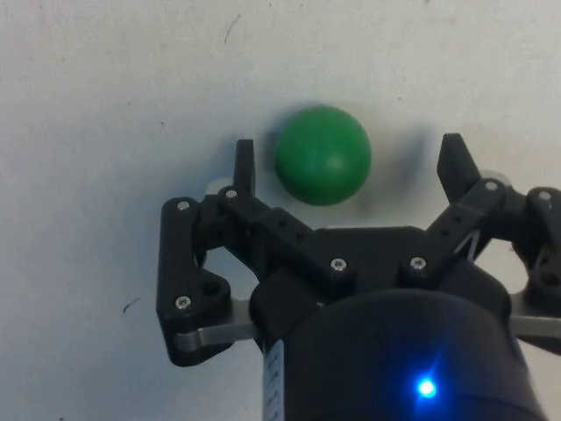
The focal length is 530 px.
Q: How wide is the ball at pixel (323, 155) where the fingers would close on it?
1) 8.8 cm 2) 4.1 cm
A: 2
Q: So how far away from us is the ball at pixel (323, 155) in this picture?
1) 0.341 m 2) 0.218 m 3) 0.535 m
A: 2
